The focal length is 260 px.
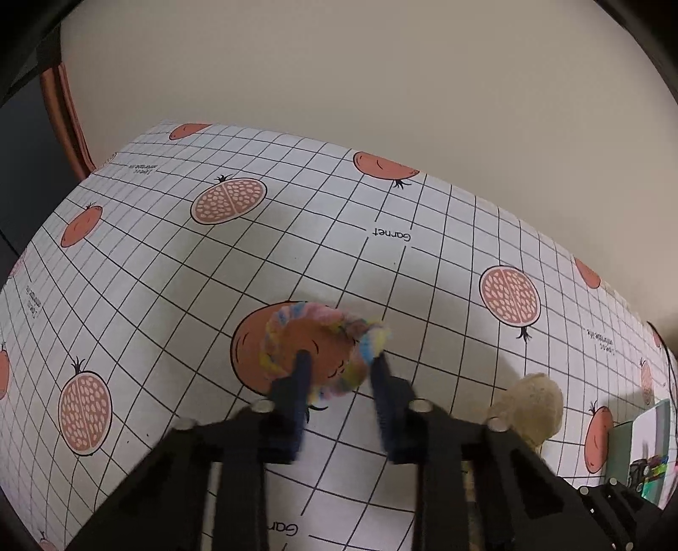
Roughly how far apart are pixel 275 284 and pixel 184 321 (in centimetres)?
6.6

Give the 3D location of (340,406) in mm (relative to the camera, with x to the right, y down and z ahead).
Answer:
(1, 62, 131)

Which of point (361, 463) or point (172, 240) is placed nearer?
point (361, 463)

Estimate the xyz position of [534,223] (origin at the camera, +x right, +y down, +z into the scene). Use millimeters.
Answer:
(229, -80, 233)

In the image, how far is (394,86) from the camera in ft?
0.726

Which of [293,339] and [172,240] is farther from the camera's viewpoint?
[172,240]

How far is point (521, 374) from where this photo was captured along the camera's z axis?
0.479 feet

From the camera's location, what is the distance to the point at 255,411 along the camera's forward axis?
7.4 cm

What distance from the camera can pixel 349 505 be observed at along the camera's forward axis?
0.332 ft

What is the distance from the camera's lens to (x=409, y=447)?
0.065 meters

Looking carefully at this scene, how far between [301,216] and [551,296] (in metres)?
0.241

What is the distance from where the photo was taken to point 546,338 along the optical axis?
16.3cm

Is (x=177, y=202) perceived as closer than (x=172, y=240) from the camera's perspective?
No

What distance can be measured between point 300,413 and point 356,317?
3.05 inches

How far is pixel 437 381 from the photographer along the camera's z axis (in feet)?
0.465

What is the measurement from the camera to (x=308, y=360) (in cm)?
11.4

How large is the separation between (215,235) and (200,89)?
340 millimetres

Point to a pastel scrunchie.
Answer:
[313, 351]
